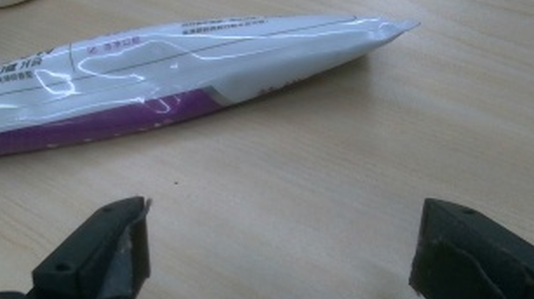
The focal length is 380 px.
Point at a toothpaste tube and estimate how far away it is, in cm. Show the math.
Position in the image: (140, 80)
Edges: (136, 31), (157, 128)
Apparent size = √((157 − 136)² + (128 − 31)²) = 99 px
Real size ≈ 3.7 cm
Depth = focal length × real size ÷ apparent size = 380 × 3.7 ÷ 99 = 14.2 cm
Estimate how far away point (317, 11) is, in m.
0.18
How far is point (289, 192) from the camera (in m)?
0.14
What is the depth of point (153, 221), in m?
0.14
